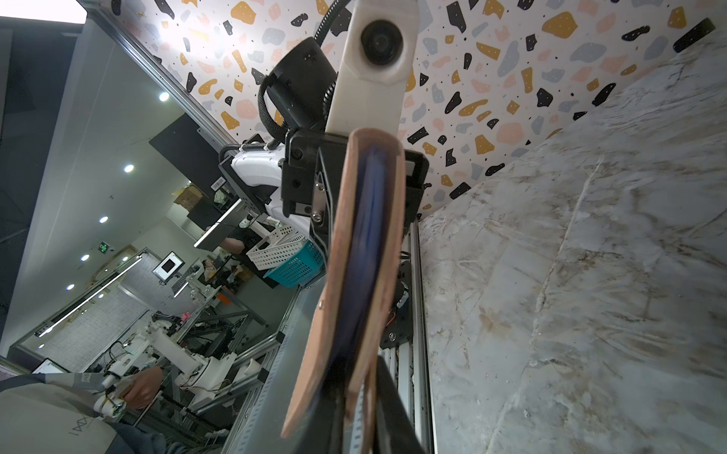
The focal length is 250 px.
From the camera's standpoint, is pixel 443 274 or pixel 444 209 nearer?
pixel 443 274

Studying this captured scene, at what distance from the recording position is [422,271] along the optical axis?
55.3 centimetres

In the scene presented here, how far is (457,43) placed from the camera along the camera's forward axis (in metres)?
0.568

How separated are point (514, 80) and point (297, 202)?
0.635 m

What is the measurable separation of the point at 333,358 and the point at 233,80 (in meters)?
0.796

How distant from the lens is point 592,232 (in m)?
0.349

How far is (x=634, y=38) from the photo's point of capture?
0.510m

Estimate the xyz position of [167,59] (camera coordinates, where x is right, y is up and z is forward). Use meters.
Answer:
(-0.510, 0.415, 0.679)

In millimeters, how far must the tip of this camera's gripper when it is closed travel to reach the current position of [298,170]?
118

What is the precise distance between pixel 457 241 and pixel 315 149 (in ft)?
1.504

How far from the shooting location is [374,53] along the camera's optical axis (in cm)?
12.4

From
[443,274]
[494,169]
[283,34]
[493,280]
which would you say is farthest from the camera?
[494,169]

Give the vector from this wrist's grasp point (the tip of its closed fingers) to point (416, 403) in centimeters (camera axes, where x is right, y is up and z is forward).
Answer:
(8.1, -18.4, 26.4)

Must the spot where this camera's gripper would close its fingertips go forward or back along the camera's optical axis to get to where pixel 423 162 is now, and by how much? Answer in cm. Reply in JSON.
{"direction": "forward", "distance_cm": 7.8}

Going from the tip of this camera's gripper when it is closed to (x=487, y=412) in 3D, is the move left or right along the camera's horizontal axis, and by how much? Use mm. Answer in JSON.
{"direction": "right", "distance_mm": 148}

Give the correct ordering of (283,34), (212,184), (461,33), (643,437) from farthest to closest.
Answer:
(212,184)
(283,34)
(461,33)
(643,437)

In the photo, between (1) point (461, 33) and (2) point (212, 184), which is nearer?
(1) point (461, 33)

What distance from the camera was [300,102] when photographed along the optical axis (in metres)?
0.216

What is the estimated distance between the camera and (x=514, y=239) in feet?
1.437

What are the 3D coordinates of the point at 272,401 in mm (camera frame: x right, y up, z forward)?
(-209, -398, 616)

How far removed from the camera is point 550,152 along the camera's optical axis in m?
0.525

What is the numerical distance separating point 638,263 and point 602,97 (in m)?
0.469

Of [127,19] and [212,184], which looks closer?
[127,19]

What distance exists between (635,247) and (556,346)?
0.479 feet

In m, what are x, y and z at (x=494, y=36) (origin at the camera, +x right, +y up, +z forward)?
(0.295, 0.381, 0.551)

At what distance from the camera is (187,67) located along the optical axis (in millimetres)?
683

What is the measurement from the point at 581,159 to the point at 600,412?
39.3cm
